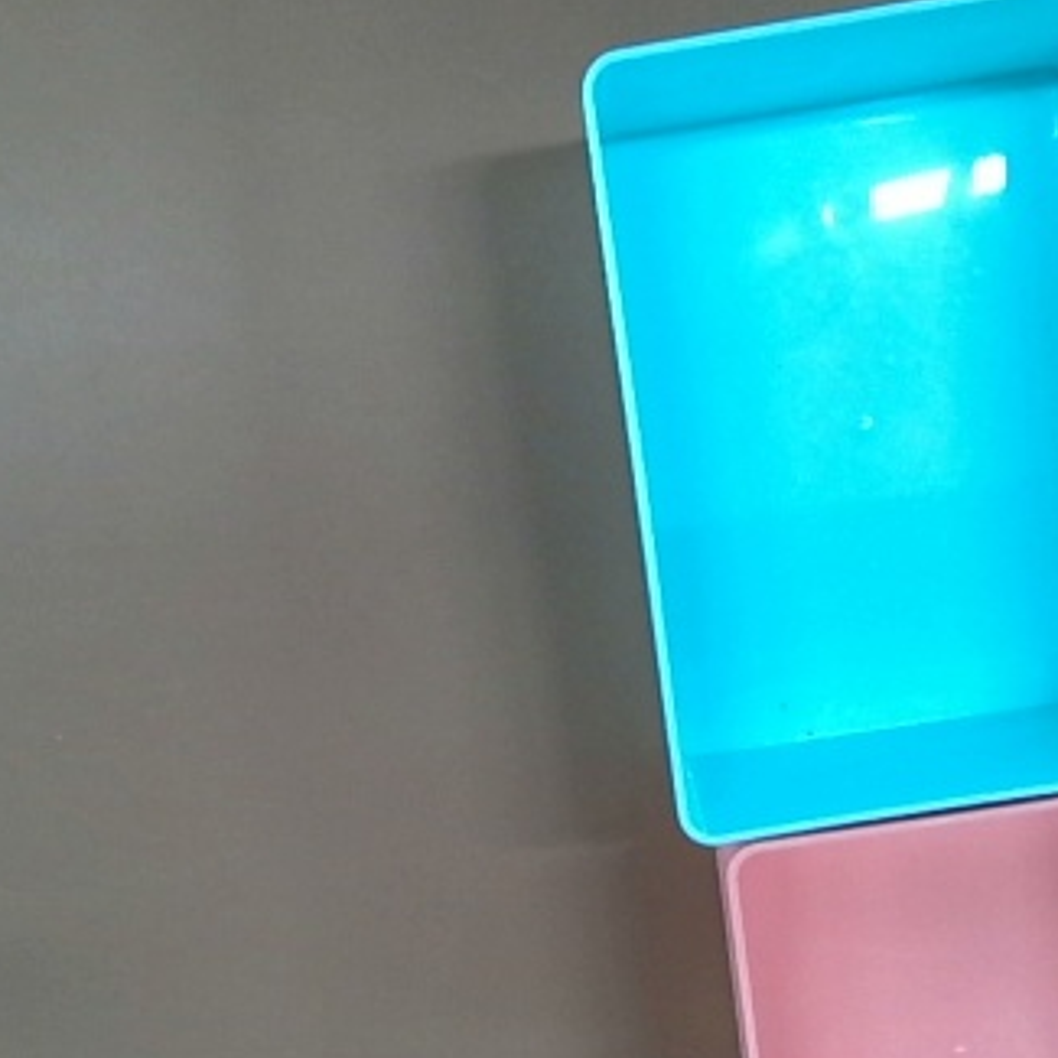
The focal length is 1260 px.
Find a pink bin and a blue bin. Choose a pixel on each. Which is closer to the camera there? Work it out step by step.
Pink bin: at (1040, 994), depth: about 65.2 cm
Blue bin: at (916, 236), depth: about 58.8 cm
Depths: 58.8 < 65.2
Closer: blue bin
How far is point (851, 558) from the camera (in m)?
0.61
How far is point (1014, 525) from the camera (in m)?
0.61
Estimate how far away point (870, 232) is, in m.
0.59
